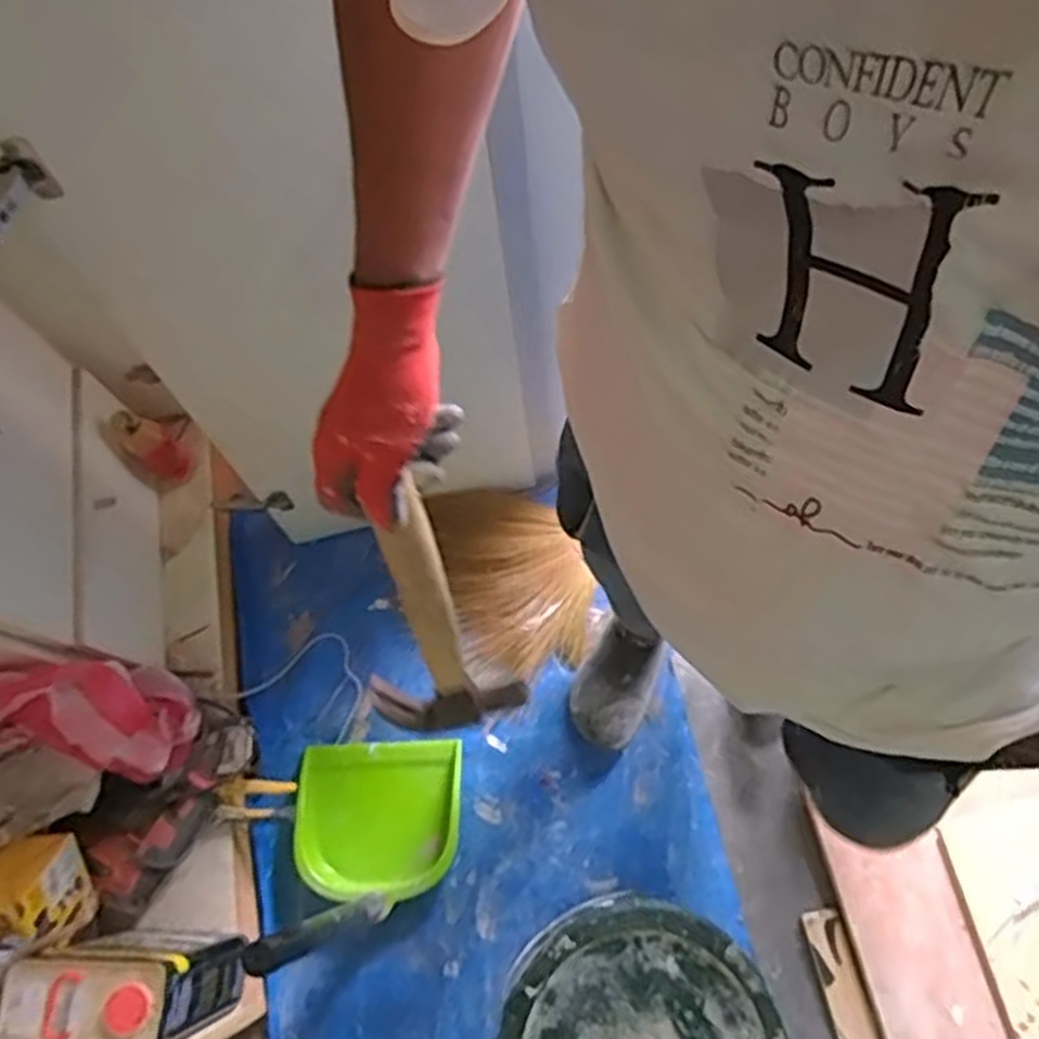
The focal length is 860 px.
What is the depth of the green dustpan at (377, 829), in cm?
122.4
